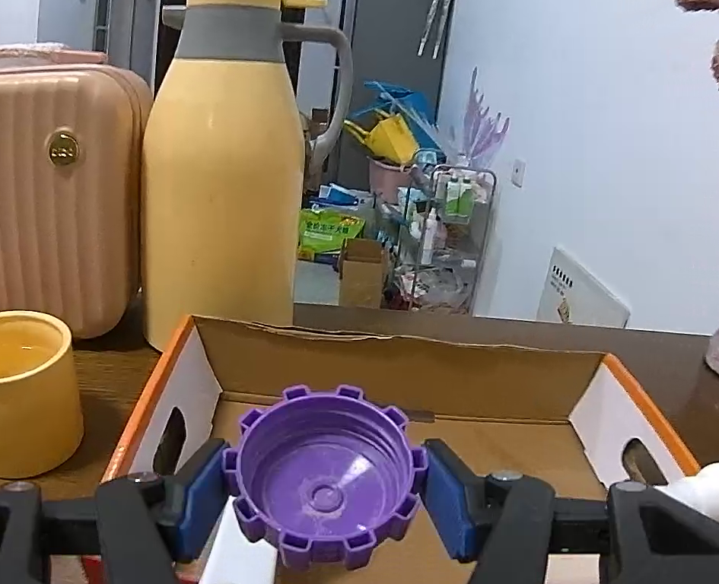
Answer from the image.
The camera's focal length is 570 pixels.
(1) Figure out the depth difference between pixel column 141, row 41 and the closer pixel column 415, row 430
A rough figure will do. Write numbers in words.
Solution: three hundred thirty-three centimetres
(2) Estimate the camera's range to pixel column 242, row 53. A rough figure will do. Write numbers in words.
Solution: forty centimetres
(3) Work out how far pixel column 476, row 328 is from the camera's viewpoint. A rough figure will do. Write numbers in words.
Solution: sixty centimetres
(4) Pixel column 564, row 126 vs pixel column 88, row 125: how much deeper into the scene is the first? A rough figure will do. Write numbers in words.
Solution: one hundred fifteen centimetres
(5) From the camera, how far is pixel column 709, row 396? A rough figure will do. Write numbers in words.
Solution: fifty-two centimetres
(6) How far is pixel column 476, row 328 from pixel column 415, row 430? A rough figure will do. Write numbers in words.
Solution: twenty-one centimetres
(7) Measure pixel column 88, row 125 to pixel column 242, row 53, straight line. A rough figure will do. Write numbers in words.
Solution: thirteen centimetres
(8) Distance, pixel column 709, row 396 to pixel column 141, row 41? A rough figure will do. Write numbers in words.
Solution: four hundred twenty-eight centimetres
